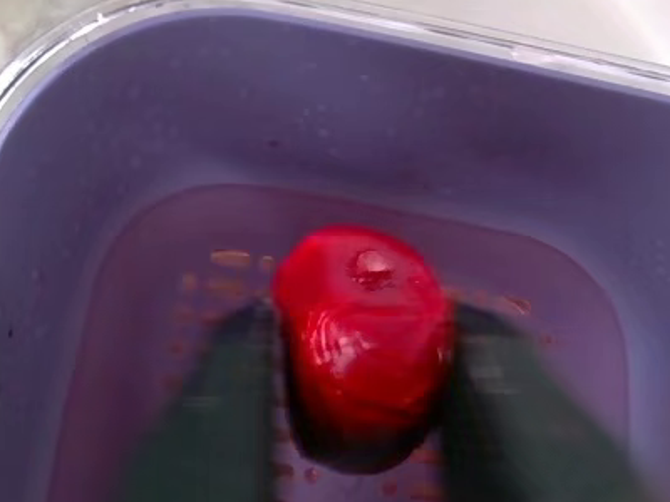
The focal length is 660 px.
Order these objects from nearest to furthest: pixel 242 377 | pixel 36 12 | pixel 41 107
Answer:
pixel 242 377, pixel 41 107, pixel 36 12

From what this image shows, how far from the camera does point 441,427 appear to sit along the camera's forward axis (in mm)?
82

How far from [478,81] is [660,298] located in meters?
0.073

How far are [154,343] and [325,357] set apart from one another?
0.247 feet

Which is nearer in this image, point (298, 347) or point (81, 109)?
point (298, 347)

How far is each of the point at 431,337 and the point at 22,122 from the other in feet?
0.211

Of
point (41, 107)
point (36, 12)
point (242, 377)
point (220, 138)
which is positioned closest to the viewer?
point (242, 377)

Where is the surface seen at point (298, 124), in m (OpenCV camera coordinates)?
(-0.007, -0.024, 0.128)

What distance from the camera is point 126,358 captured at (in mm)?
141

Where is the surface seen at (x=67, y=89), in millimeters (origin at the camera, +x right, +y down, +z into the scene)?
(-41, -25, 99)

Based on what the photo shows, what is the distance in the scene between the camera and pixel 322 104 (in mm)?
121

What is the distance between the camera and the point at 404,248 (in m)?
0.092

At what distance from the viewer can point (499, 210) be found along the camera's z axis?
0.504ft

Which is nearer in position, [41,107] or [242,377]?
[242,377]

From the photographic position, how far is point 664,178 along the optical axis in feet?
0.420

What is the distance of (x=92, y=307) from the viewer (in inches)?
5.57

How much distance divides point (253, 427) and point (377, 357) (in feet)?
0.063

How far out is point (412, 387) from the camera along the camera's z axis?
79mm

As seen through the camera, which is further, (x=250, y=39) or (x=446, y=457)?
(x=250, y=39)

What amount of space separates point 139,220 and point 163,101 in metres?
0.038

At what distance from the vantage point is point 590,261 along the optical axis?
0.159 metres

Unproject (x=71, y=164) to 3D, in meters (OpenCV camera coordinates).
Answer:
(-0.046, -0.015, 0.113)
